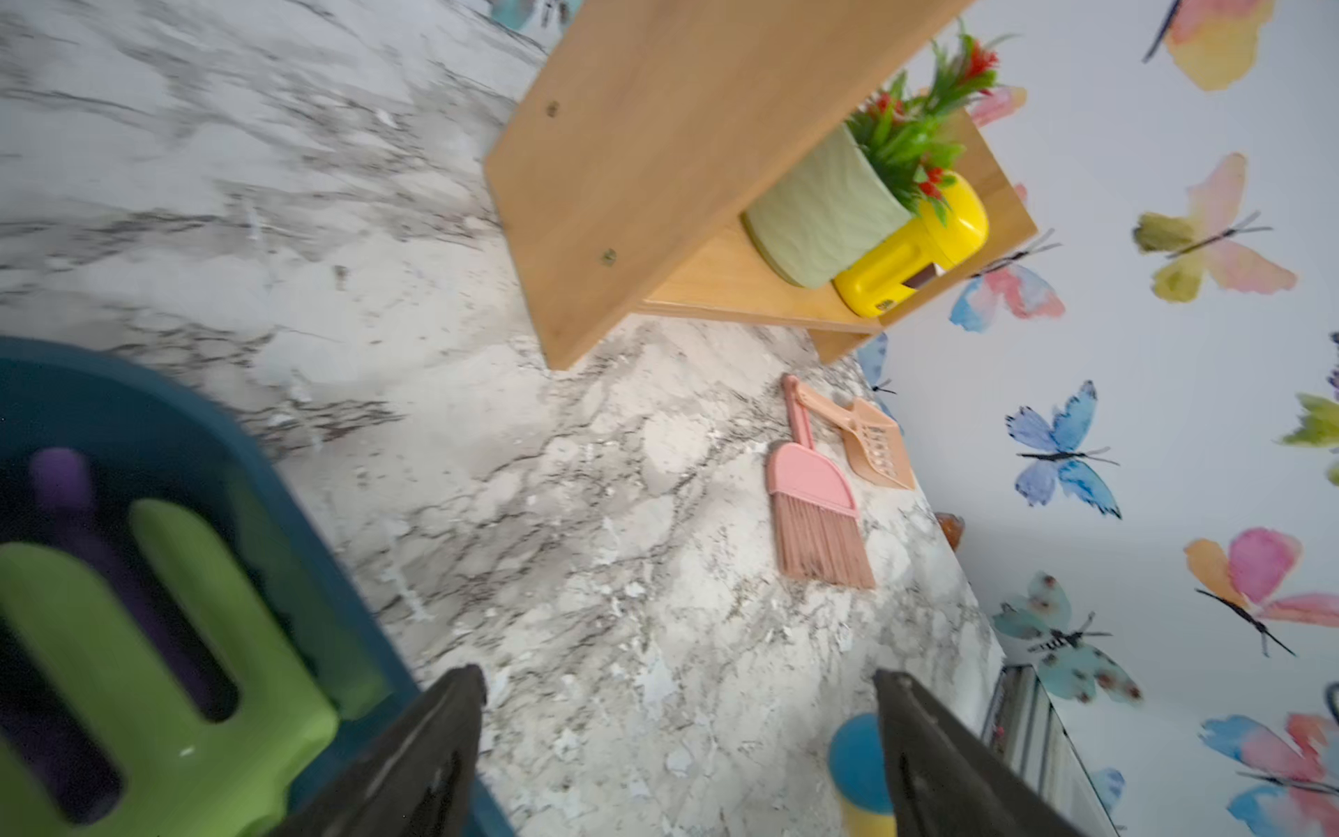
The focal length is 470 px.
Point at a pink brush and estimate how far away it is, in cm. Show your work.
Pixel: (820, 545)
Edges: (782, 380), (829, 582)
Size in pixels = sqrt((829 - 782)^2 + (582 - 380)^2) = 207 px
Physical size ≈ 18.5 cm
Distance = focal length * physical size / size in pixels = 470 * 18.5 / 207 = 42.0 cm
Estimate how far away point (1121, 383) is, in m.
0.504
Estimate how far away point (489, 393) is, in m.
0.254
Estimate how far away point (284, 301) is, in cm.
20.6
